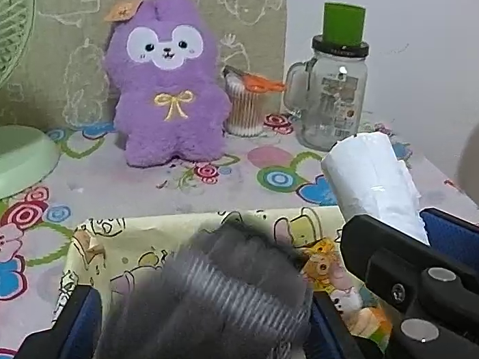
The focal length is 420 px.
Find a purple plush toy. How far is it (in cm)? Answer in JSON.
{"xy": [160, 55], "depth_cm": 46.6}
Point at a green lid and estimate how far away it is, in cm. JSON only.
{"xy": [343, 22], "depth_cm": 44.6}
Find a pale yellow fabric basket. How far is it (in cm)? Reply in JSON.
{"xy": [111, 256], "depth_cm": 23.6}
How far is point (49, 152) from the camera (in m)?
0.488
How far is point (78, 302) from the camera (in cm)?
9.8
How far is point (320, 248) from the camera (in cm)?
23.4
